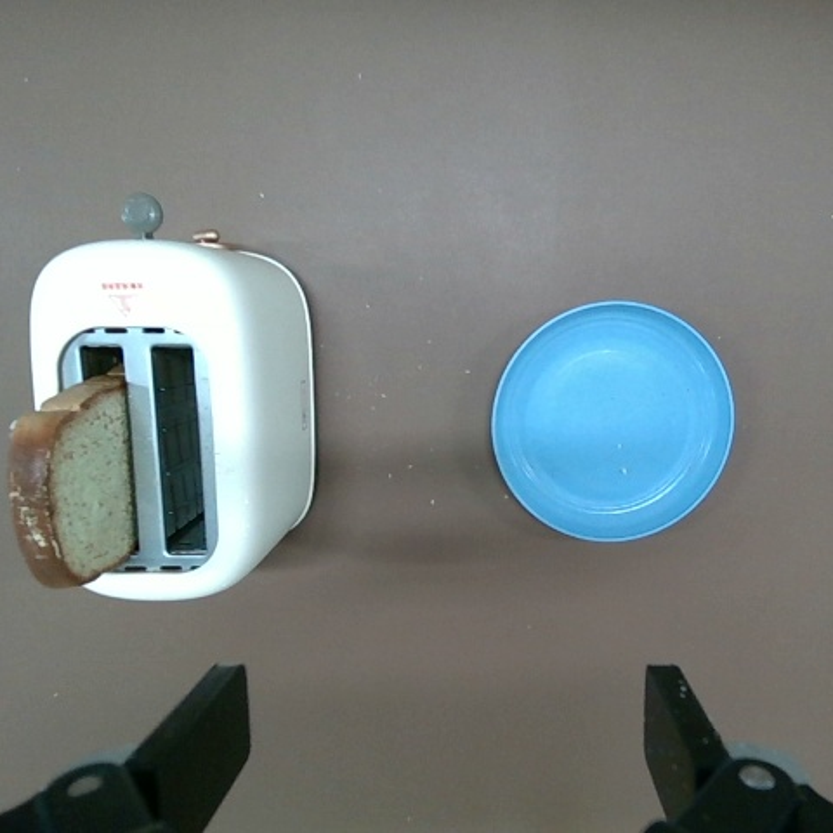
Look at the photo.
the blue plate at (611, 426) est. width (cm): 19.8
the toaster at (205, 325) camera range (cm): 39.3
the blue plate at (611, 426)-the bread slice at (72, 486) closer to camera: bread slice
